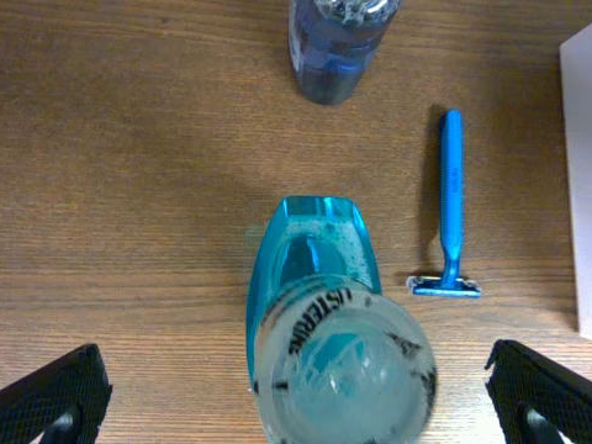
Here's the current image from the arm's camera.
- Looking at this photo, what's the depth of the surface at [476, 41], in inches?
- 10.1 inches.
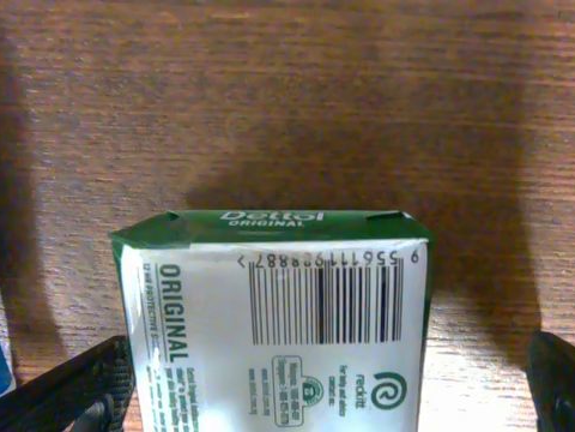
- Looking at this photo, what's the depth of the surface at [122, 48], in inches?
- 3.4 inches.
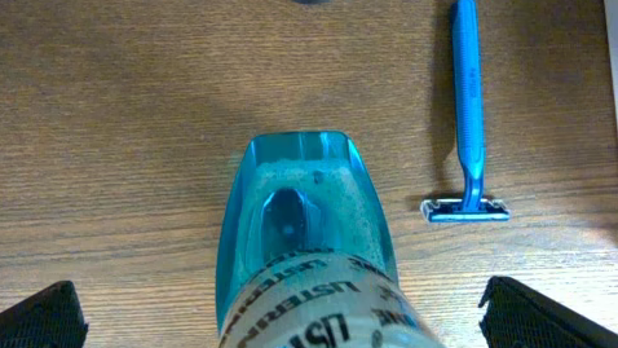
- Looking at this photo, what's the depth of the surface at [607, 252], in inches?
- 9.1 inches.
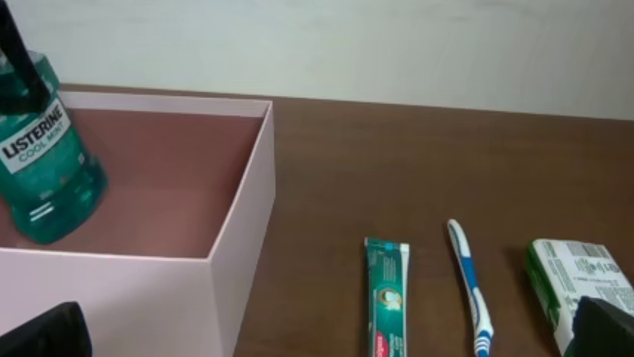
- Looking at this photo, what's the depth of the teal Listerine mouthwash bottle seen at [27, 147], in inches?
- 12.9 inches.
